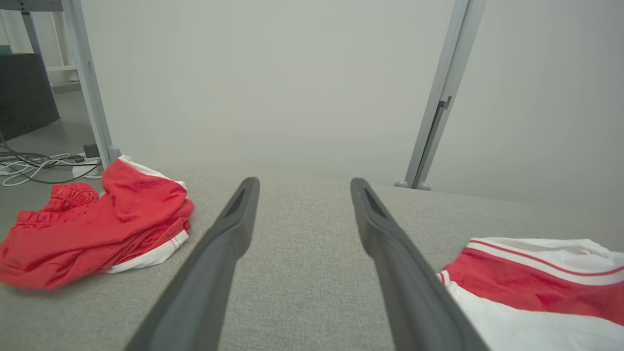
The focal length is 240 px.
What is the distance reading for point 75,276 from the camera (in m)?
0.201

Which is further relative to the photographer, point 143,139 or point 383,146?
point 143,139

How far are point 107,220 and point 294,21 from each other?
22.45 inches

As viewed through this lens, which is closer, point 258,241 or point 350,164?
point 258,241

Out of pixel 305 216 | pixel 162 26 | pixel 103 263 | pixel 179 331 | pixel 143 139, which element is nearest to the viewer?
pixel 179 331

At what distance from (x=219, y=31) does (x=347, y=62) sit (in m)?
0.342

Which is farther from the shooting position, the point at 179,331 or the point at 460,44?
the point at 460,44

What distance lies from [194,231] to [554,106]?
87.6 cm

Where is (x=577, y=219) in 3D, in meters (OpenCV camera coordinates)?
(0.461, 0.082, 0.390)

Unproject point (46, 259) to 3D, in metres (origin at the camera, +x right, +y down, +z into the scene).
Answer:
(-0.234, 0.078, 0.199)

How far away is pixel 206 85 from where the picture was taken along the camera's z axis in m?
0.676

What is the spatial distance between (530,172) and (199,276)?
918 millimetres

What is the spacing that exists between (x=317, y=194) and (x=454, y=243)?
0.201 metres

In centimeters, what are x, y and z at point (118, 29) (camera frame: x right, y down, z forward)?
(-53.0, -39.3, 63.0)

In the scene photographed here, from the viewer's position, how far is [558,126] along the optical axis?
618 mm

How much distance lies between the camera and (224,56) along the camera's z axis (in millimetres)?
639

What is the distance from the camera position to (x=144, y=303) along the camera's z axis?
205mm

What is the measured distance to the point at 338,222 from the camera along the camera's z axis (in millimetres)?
322

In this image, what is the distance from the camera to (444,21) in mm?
552

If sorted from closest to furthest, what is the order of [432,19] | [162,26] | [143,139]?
[432,19], [162,26], [143,139]

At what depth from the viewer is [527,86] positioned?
1.929 ft

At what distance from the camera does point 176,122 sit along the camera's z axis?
737 millimetres

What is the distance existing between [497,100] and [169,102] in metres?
0.921
